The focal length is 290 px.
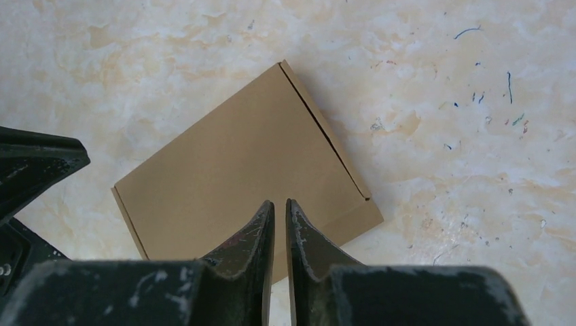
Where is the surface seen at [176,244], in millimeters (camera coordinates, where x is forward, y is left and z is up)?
(253, 96, -68)

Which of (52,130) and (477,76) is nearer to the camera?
(477,76)

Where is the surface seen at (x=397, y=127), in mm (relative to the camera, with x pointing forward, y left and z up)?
(242, -90, 31)

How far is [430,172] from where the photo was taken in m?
0.233

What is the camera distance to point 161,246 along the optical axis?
25.7cm

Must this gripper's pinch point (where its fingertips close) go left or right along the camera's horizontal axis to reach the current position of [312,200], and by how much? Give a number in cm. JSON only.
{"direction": "right", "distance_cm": 2.2}

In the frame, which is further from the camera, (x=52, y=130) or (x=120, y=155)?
(x=52, y=130)

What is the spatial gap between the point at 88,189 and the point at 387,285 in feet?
1.234

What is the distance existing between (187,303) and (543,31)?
0.974 feet

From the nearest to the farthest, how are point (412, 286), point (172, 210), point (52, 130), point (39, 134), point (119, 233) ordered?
point (412, 286) → point (39, 134) → point (172, 210) → point (119, 233) → point (52, 130)

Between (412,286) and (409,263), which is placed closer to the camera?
(412,286)

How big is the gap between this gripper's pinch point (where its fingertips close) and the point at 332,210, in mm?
82

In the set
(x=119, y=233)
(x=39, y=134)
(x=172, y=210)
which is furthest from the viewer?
(x=119, y=233)

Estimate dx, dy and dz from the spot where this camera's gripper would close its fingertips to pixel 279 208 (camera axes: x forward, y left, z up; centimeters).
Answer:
(8.3, 0.3, -1.4)

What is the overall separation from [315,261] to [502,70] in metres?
0.238

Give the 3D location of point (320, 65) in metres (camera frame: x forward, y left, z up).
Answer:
(0.262, -0.029, 0.089)

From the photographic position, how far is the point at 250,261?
0.074 m

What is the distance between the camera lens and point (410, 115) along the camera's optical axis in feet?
0.786

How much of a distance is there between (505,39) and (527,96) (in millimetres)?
48

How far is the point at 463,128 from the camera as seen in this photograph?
228 millimetres

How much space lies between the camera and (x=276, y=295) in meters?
0.261

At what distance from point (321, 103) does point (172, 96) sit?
15.5cm

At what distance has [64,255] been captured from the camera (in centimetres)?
32.9

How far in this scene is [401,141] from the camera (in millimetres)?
240

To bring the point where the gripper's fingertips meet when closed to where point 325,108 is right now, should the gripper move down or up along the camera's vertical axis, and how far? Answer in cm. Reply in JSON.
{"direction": "up", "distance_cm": 7.0}

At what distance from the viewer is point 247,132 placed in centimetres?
24.2

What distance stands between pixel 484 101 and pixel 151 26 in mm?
328
